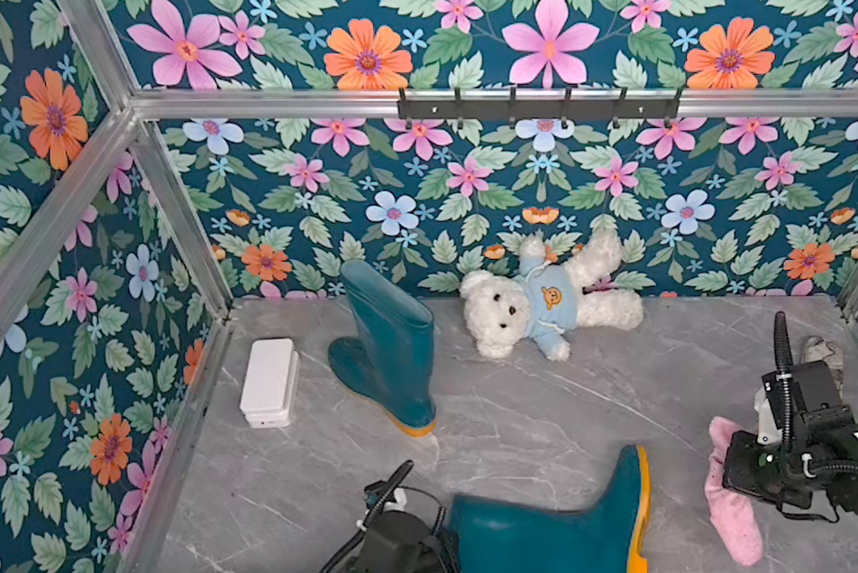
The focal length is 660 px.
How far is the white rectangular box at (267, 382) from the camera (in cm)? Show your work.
Actual span ≈ 16.1 cm
Edge pixels: (267, 335), (267, 429)
Span in the image = 429 − 335 = 94 px
Distance from the camera = focal length × actual span / span in the image = 660 × 16.1 / 94 = 113.0 cm
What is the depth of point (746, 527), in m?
0.798
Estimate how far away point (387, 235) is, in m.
1.148
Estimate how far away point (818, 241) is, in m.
1.166
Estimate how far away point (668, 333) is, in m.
1.178
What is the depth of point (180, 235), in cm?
111.2
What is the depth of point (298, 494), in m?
0.983
